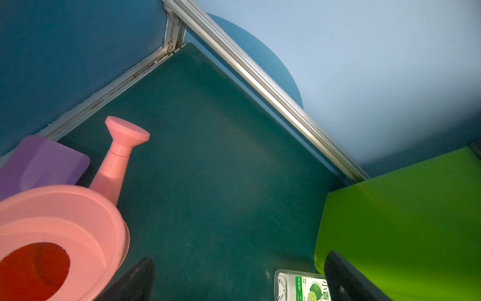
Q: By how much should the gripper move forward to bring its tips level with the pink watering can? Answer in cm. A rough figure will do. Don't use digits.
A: three centimetres
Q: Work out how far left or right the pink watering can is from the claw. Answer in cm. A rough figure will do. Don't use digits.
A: left by thirteen centimetres
